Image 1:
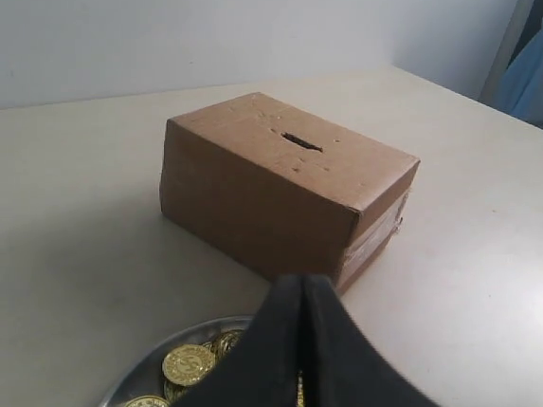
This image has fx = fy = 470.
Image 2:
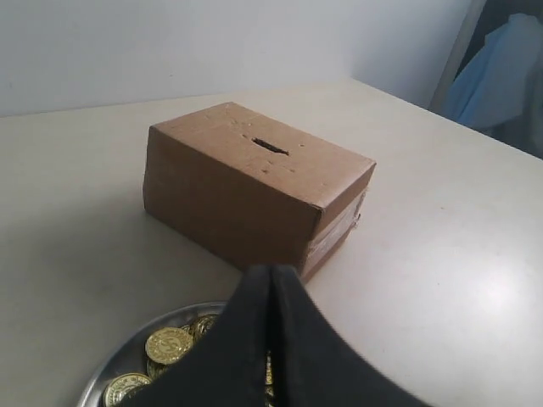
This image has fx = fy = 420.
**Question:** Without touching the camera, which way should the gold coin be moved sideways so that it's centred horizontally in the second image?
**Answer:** right

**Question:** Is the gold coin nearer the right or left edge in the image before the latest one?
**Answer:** left

